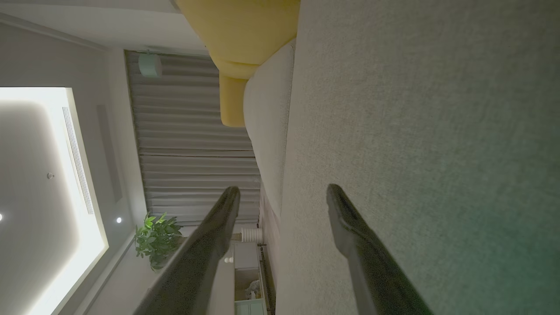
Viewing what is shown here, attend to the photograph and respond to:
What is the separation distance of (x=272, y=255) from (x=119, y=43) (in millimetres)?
3181

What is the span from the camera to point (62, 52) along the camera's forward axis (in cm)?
218.6

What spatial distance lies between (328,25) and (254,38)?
2.096 feet

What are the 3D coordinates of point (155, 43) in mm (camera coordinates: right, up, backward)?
(-1438, 1519, -2421)

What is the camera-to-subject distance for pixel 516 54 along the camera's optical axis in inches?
2.84

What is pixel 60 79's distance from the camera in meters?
2.193

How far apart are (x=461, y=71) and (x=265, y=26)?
63.8 centimetres

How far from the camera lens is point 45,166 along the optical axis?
2136 mm

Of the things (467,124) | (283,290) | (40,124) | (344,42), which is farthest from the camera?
(40,124)

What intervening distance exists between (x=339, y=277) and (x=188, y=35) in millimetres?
2475

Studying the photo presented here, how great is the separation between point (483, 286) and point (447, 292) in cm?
1.8

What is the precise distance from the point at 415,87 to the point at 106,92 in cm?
400.9

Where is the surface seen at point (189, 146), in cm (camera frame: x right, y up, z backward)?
(-151.2, 48.1, -357.0)

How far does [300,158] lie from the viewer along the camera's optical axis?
28.9 centimetres

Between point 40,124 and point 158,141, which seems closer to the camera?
point 40,124

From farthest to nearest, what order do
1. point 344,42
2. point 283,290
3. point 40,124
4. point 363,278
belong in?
point 40,124
point 283,290
point 344,42
point 363,278

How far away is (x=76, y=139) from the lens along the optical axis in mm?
2474

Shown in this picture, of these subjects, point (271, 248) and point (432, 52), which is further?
point (271, 248)

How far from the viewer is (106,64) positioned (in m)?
2.941

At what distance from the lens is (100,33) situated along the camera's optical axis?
2036 mm

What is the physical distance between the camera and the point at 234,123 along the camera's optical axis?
2.828 m

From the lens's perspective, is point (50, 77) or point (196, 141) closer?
point (50, 77)

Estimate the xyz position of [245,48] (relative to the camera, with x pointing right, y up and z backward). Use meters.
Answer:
(-0.153, 0.560, -0.943)
